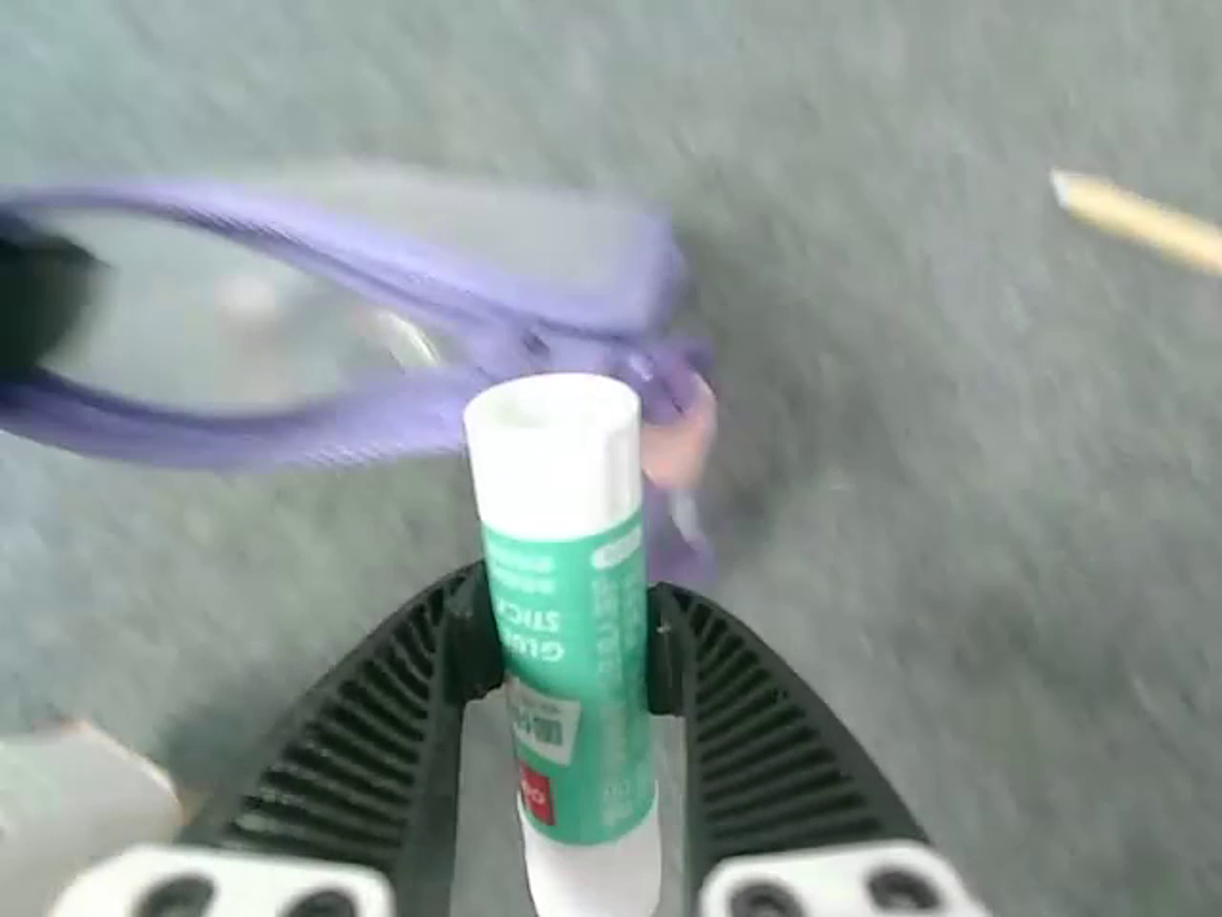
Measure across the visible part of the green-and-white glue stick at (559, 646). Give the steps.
Actual size ≈ 2.0 cm
Opposite edges: (503, 649), (646, 643)
Size in the image = √((646 − 503)² + (649 − 643)²) = 143 px
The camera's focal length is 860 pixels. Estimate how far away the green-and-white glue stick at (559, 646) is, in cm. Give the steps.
Depth = focal length × actual size / size in the image = 860 × 2.0 / 143 = 12.0 cm
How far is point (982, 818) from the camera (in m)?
0.267
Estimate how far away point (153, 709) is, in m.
0.302
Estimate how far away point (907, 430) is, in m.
0.309
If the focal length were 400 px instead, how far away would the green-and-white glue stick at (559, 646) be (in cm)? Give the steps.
Depth = focal length × actual size / size in the image = 400 × 2.0 / 143 = 5.6 cm
